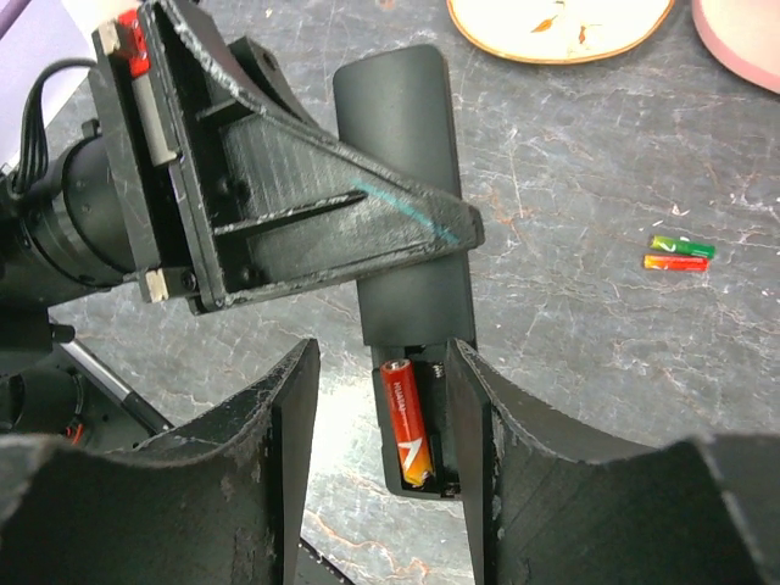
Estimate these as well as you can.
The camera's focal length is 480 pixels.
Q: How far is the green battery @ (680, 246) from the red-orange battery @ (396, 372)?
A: That's roughly 30.0 cm.
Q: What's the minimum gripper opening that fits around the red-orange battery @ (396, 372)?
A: It's about 1.0 cm across.
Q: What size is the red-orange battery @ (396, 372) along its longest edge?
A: around 4.4 cm
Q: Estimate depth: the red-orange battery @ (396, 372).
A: I'd estimate 15.4 cm.
